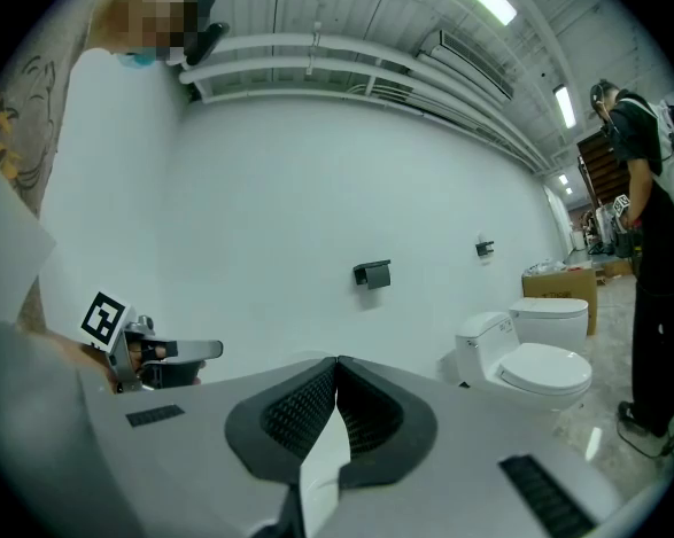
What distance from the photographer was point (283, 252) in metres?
0.848

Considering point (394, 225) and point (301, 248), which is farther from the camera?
point (394, 225)

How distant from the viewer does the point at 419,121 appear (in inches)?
50.66

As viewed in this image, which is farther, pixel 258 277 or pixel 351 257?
pixel 351 257

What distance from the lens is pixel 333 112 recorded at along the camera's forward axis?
1.060m

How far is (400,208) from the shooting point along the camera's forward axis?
104.7 cm

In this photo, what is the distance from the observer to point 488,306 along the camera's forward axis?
1.143m

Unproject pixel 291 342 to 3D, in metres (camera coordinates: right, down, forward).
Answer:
(-0.226, 0.361, 0.801)

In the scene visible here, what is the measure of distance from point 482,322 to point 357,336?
0.699 meters

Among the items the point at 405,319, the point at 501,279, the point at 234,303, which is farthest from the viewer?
the point at 501,279

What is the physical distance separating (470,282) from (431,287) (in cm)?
41.7

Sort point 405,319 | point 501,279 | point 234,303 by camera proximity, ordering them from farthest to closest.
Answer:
point 501,279 → point 405,319 → point 234,303

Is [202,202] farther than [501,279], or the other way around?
[501,279]

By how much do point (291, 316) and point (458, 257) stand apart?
1199mm

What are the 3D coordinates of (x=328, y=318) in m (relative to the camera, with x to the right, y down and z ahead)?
(-0.041, 0.250, 0.855)

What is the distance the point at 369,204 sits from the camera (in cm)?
99.6

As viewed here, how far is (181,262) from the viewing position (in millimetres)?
731

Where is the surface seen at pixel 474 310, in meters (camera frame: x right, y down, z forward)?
(1.048, 0.318, 1.094)

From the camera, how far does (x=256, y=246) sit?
0.824m

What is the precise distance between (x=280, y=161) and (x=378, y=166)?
2.092 ft

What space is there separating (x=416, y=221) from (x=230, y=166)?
1.210 metres

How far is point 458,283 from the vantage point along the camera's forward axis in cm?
108.3

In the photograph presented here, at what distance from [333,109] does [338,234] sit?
1.074m
